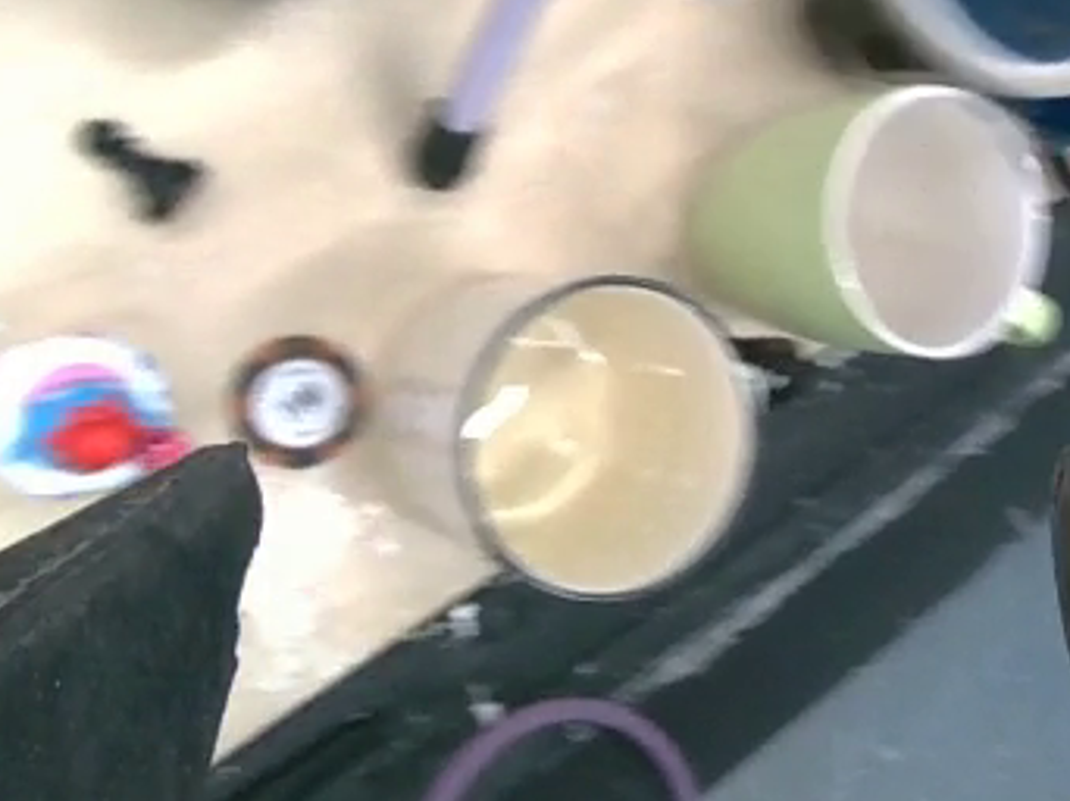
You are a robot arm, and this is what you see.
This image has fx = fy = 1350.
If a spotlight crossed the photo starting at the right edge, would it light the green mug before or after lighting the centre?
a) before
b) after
a)

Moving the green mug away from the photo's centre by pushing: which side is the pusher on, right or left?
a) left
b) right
a)

